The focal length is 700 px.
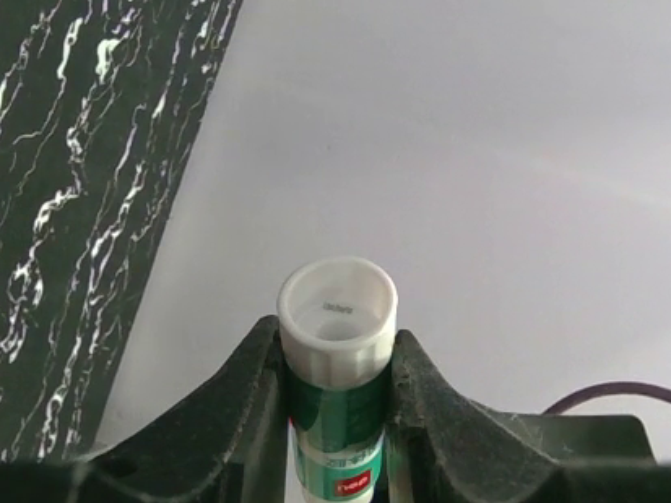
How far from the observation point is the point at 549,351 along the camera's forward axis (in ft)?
2.617

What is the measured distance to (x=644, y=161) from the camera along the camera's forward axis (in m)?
0.788

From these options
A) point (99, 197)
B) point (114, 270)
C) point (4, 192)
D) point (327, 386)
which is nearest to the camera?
point (327, 386)

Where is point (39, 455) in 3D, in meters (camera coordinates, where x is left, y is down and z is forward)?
(0.308, 0.213, 0.735)

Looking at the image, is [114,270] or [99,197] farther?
[114,270]

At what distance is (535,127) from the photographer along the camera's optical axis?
0.826 m

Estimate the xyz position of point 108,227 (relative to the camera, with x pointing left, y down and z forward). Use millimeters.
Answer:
(233, -24, 725)

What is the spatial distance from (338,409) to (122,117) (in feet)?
2.011

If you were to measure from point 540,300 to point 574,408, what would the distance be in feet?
0.409

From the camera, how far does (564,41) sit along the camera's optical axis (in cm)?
83.1

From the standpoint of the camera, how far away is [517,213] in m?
0.820

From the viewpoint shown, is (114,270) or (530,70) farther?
(530,70)

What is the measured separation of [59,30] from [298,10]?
1.326ft

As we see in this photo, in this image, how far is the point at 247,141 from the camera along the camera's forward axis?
0.887m

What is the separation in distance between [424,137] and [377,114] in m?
0.065

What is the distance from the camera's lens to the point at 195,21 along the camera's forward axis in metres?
0.763

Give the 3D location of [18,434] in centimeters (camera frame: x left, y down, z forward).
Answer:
(30.7, 17.7, 68.3)

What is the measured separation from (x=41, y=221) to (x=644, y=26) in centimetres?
68.8

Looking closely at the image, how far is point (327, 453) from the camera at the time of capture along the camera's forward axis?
139mm

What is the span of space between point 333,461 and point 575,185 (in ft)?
2.402

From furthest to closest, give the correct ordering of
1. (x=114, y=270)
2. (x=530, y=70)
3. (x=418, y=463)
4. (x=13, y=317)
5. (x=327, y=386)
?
(x=530, y=70), (x=114, y=270), (x=13, y=317), (x=327, y=386), (x=418, y=463)

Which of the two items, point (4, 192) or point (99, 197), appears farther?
point (99, 197)

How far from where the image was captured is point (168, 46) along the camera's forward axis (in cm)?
72.2
